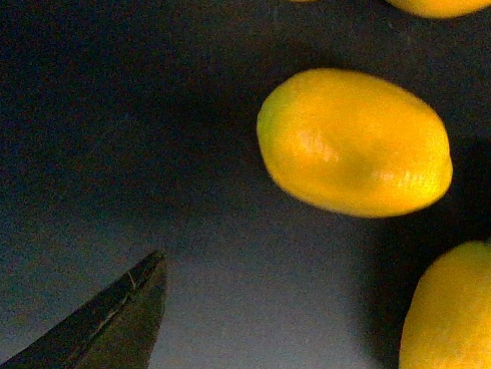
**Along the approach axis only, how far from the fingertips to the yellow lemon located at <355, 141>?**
5.2 centimeters

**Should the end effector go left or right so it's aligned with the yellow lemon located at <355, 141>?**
right

